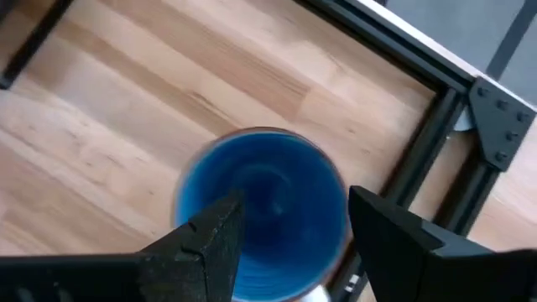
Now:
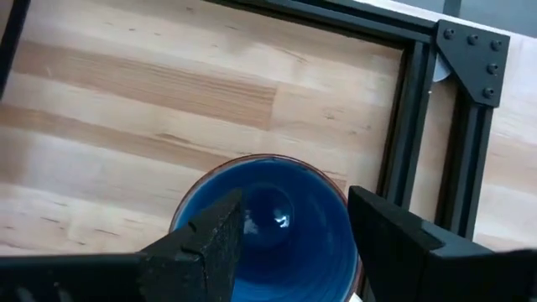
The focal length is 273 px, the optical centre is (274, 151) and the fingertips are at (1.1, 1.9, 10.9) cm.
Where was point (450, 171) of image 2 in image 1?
[441, 215]
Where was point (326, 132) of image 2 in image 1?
[343, 143]
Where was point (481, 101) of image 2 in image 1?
[491, 162]
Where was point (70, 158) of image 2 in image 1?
[105, 85]
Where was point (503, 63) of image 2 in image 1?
[522, 134]
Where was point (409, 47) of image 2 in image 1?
[442, 91]
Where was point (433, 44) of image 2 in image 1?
[465, 96]
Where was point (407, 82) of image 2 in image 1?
[430, 122]
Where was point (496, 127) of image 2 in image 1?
[497, 191]
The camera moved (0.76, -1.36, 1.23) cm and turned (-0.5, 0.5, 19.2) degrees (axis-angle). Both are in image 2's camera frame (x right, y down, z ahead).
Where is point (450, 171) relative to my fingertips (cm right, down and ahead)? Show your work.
Same point in image 1: (441, 215)
Lens distortion: small
Corrected for the turn = (441, 215) rotated by (0.5, -0.5, -19.2) degrees = (449, 155)
Parallax in y = 155 - 171 = -16 px
Pixels from centre = 155 - 151 = 4 px
Depth = (focal length × move down - pixels from centre × move ahead) / parallax = (273 × (-1.36) - 4 × 1.23) / (-16) = (-371.28 - 4.92) / (-16) = -376.2 / (-16) = 23.5 cm
Right of the camera ≈ 15.3 cm
Down from the camera ≈ 1.7 cm
From the fingertips = (right, down, depth) - fingertips = (15.3, 1.7, 23.5) - (1.1, 1.9, 10.9) = (14.2, -0.2, 12.6) cm
Would the fingertips close on that exact spot? no
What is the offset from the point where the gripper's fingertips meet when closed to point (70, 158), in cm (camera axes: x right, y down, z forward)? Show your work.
Same point in image 1: (105, 85)
Lens distortion: small
Corrected for the turn = (105, 85) rotated by (0.5, -0.5, -19.2) degrees = (89, 142)
Parallax in x = 89 - 70 = 19 px
Pixels from centre = 89 - 274 = -185 px
Depth = (focal length × move right - pixels from centre × move ahead) / parallax = (273 × 0.76 - (-185) × 1.23) / 19 = (207.48 - (-227.55)) / 19 = 435.03 / 19 = 22.9 cm
Right of the camera ≈ -17.4 cm
Down from the camera ≈ 0.6 cm
From the fingertips = (right, down, depth) - fingertips = (-17.4, 0.6, 22.9) - (1.1, 1.9, 10.9) = (-18.5, -1.3, 12.0) cm
Would the fingertips close on that exact spot? no
